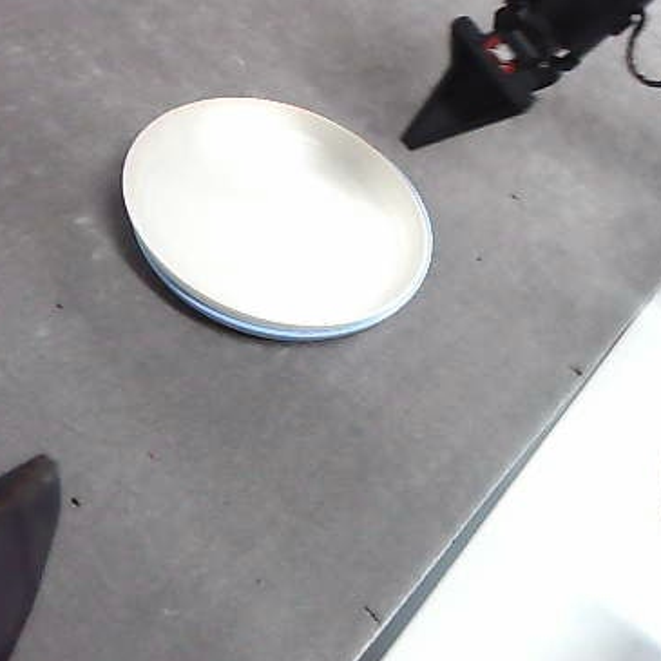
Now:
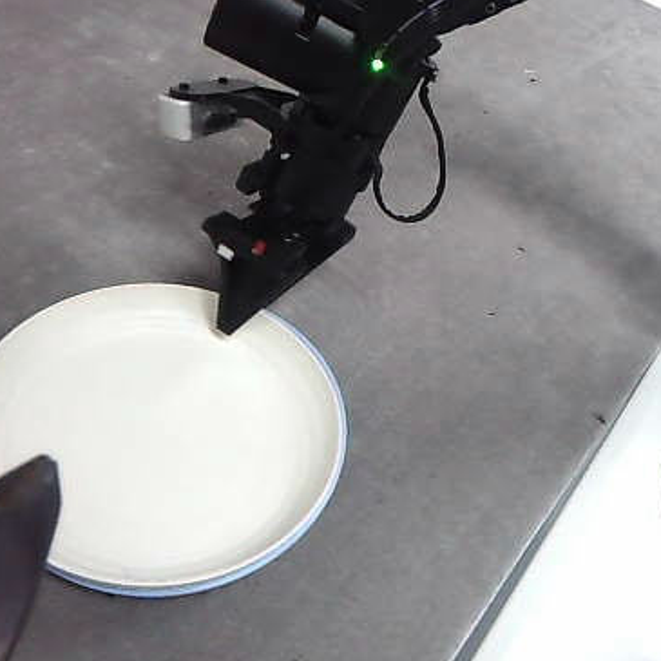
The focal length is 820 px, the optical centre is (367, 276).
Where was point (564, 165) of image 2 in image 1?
[563, 116]
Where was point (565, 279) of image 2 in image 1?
[555, 231]
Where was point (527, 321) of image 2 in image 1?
[514, 269]
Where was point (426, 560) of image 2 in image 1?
[395, 494]
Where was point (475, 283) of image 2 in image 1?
[465, 226]
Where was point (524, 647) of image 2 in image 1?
[484, 584]
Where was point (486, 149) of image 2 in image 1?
hidden
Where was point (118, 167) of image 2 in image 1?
[109, 75]
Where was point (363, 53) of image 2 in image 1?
moved
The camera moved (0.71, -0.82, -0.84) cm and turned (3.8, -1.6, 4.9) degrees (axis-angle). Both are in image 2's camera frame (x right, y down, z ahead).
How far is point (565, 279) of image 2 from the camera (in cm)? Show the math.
Match in image 1: (555, 231)
Lens distortion: small
With the camera's turn undone = (555, 231) rotated by (-3.8, 1.6, -4.9) degrees = (577, 268)
Shift in x = 577 - 565 = 12 px
Pixels from centre = 577 - 367 = 210 px
Depth = (focal length * move right - pixels from centre * move ahead) / shift = (820 * 0.71 - 210 * (-0.84)) / 12 = (582.2 - (-176.4)) / 12 = 758.6 / 12 = 63.2 cm
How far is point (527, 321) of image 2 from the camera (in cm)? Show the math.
Match in image 1: (514, 269)
Lens distortion: small
With the camera's turn undone = (514, 269) rotated by (-3.8, 1.6, -4.9) degrees = (539, 310)
Shift in x = 539 - 527 = 12 px
Pixels from centre = 539 - 367 = 172 px
Depth = (focal length * move right - pixels from centre * move ahead) / shift = (820 * 0.71 - 172 * (-0.84)) / 12 = (582.2 - (-144.48)) / 12 = 726.68 / 12 = 60.6 cm
